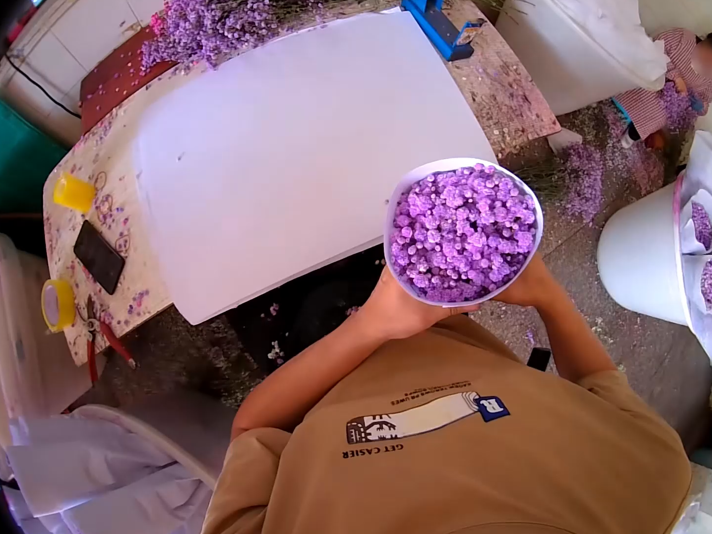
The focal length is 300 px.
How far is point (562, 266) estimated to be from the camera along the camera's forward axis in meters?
1.158

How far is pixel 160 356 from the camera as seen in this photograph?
101.4 centimetres

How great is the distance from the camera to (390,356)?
34.1 cm

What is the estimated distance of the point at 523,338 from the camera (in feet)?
3.696

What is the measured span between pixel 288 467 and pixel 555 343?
37.2 centimetres

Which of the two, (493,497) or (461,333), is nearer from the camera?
(493,497)

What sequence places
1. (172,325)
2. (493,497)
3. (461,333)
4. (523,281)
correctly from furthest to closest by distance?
1. (172,325)
2. (461,333)
3. (523,281)
4. (493,497)

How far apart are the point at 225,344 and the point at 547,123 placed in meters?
1.085

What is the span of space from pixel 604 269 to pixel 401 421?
58.75 inches

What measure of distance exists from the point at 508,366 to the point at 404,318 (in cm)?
13.2

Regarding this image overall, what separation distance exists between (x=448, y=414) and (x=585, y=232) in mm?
1472

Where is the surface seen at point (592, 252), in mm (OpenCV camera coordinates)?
(1181, -79, 1191)

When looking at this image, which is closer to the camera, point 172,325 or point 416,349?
point 416,349

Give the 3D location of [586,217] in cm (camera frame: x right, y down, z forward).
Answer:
(110.0, -25.1, 113.9)

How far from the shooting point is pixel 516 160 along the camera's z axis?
46.15 inches

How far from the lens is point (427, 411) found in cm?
23.6

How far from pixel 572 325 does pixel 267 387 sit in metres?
0.394

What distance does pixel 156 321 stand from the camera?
1033 mm

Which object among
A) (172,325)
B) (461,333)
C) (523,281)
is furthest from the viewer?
(172,325)

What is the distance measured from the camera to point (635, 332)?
3.983 feet

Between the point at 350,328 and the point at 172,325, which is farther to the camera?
the point at 172,325

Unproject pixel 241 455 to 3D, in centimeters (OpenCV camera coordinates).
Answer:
(-12.5, 18.8, 25.0)

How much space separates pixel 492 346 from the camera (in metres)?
0.351
